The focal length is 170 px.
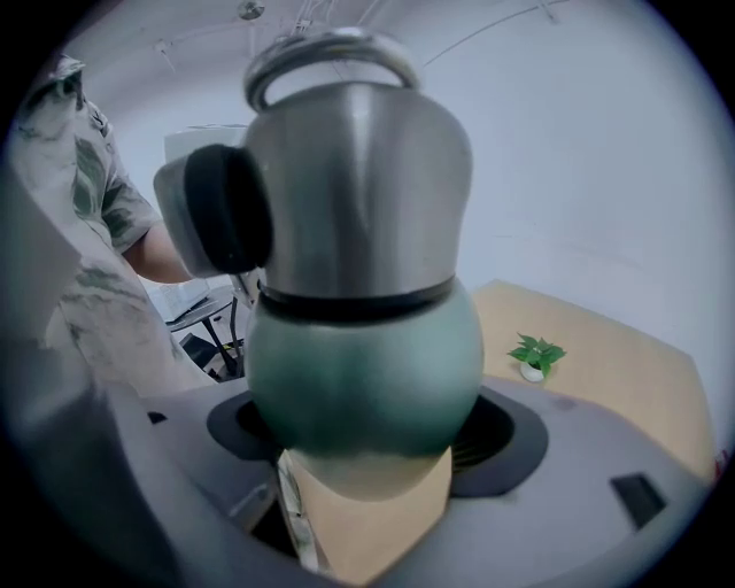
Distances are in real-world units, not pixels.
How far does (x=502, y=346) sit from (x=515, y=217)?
65.3 cm

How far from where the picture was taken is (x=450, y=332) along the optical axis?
8.6 centimetres

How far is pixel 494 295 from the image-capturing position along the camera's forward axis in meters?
0.646

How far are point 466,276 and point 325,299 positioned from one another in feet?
3.692

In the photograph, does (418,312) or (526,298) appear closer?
(418,312)

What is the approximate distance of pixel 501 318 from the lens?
49.9 centimetres

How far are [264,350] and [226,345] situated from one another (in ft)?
7.520

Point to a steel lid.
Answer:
(356, 185)

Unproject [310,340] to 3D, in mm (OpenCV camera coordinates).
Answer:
(-28, 24, 79)

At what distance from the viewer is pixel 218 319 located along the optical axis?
5.048ft

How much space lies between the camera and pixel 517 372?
307mm

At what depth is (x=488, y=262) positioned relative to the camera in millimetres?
845

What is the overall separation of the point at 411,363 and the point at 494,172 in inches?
40.84

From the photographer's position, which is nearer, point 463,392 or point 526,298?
point 463,392

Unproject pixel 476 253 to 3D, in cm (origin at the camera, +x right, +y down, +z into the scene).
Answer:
(62.3, -21.5, 90.2)

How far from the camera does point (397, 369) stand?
0.255 feet

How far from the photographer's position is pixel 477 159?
696mm

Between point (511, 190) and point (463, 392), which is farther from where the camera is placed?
point (511, 190)
